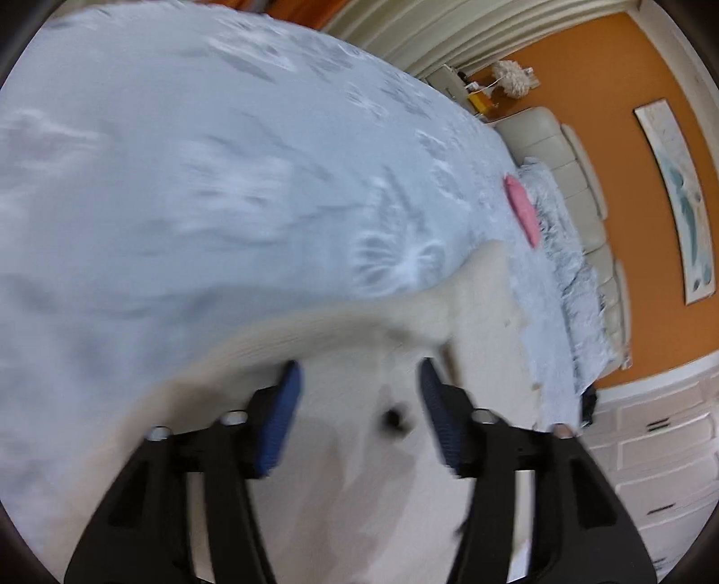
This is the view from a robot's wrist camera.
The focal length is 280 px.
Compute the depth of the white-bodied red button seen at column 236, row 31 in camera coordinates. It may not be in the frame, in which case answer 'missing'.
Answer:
missing
Locate any pillows and estimate the distance from the camera (centimeters). It may not be in the frame, in which case answer 'missing'.
Answer:
column 561, row 234, 106.6 cm
How far is the cream padded headboard seen at column 579, row 189 from me, looking through this camera? It may not be in the frame, in which case answer 'missing'.
Answer:
The depth is 114.1 cm.
I want the one farther from the camera, the point at column 331, row 305 or the point at column 524, row 191.
Answer:
The point at column 524, row 191, by depth.
In this picture, how far from the camera is the point at column 197, row 131?
Answer:
12.4 cm or so.
